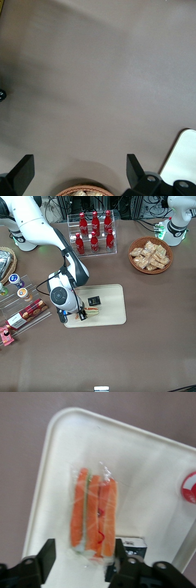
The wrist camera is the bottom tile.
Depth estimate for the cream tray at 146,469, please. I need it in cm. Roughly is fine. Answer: approx. 22cm
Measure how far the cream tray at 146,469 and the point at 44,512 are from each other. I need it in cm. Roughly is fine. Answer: approx. 16cm
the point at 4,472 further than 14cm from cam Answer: yes
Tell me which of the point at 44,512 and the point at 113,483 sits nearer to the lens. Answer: the point at 113,483
